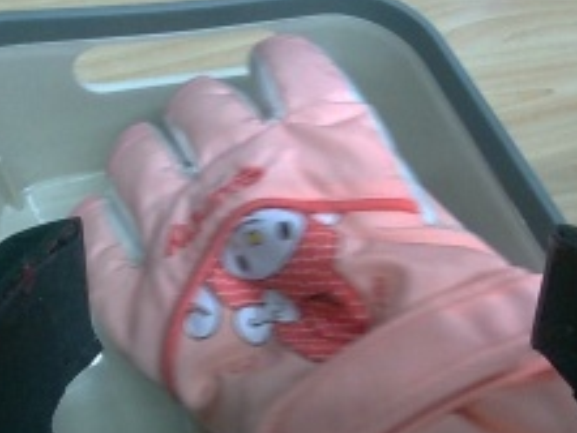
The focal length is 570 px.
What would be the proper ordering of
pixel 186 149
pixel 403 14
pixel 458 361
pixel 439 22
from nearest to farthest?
pixel 458 361 < pixel 186 149 < pixel 403 14 < pixel 439 22

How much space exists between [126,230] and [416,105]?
0.433ft

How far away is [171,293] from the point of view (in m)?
0.15

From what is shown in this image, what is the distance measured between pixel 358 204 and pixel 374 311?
1.03 inches

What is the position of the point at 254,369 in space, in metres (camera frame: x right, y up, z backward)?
(-0.009, -0.039, -0.142)

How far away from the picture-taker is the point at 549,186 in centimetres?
32.2

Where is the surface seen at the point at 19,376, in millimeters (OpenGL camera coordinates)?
(-35, -21, -71)

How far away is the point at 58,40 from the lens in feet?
0.65

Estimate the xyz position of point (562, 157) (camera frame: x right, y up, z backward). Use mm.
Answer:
(159, 34, -337)

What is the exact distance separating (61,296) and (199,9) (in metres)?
0.15

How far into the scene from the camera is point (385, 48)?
0.24m

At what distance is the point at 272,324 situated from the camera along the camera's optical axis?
14.5 cm

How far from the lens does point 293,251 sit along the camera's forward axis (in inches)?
5.59

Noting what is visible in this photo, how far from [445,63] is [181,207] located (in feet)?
0.41

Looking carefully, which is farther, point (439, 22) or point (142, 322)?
point (439, 22)

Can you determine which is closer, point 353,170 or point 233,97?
point 353,170

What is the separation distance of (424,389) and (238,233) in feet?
0.19

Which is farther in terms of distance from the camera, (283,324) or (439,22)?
(439,22)

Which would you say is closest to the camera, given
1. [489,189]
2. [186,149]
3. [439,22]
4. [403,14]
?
[186,149]

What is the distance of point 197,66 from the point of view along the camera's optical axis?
23.5 centimetres

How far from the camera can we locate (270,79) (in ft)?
0.57

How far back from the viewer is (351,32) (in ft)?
0.80
